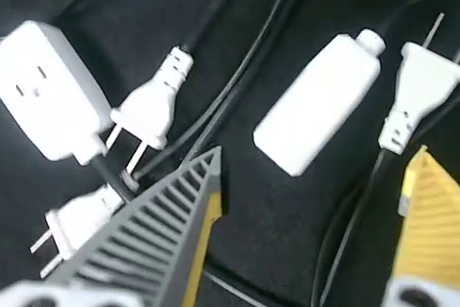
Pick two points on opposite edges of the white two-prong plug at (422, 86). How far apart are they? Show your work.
Real size ≈ 2.0 cm
Endpoints: (400, 66), (442, 103)
Apparent size = √((442 - 400)² + (103 - 66)²) = 56 px
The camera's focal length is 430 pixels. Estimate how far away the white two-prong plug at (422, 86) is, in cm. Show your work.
Depth = focal length · real size / apparent size = 430 · 2.0 / 56 = 15.4 cm
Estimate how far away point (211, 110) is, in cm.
17.2
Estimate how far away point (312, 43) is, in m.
0.17
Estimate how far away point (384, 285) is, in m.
0.17
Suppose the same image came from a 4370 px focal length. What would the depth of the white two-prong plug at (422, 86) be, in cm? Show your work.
Depth = focal length · real size / apparent size = 4370 · 2.0 / 56 = 156.1 cm
